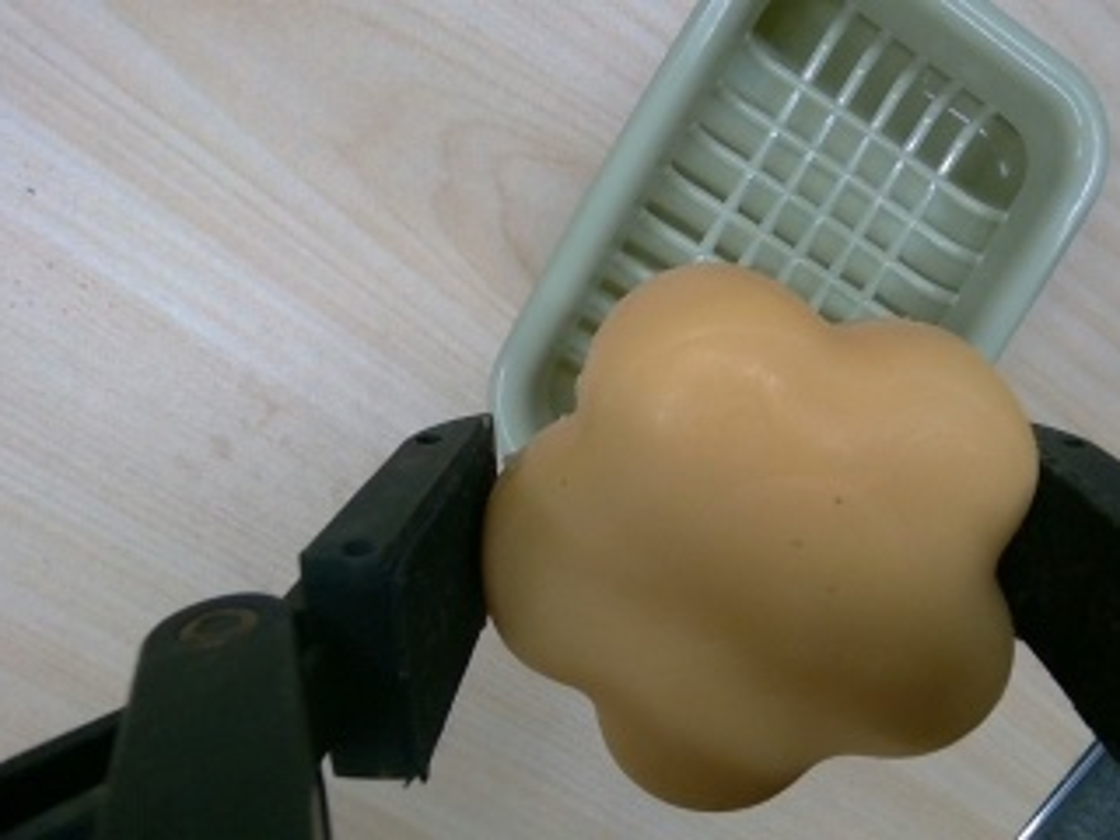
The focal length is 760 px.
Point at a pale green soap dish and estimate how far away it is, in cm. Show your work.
Pixel: (859, 148)
Edges: (563, 236), (1105, 127)
Apparent size = sqrt((1105 - 563)^2 + (236 - 127)^2) = 553 px
Real size: about 10.7 cm
Distance from the camera = focal length * real size / apparent size = 760 * 10.7 / 553 = 14.7 cm
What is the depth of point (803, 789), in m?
0.20
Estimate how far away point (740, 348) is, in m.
0.07
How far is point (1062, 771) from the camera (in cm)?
21.2
